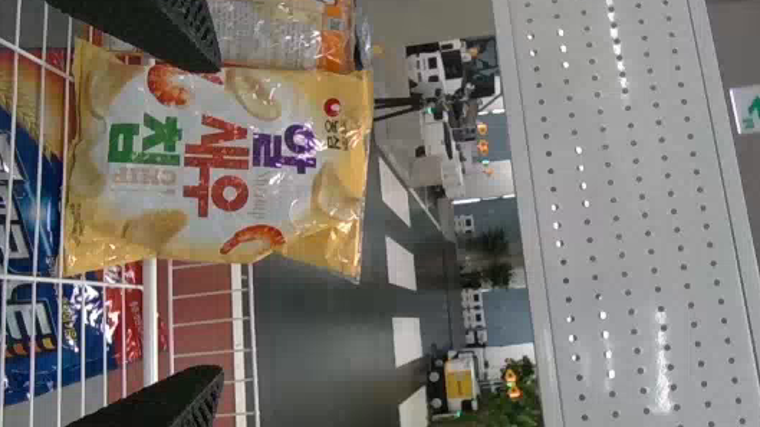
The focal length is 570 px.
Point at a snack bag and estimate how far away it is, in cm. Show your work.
Position in the image: (233, 166)
Endpoints: (72, 157), (365, 174)
Size in the image = sqrt((365 - 72)**2 + (174 - 157)**2) = 293 px
True size ~ 22.4 cm
Distance = focal length * true size / size in the image = 570 * 22.4 / 293 = 43.6 cm
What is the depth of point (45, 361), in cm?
44.6
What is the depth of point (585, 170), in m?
0.490
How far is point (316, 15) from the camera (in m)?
0.514
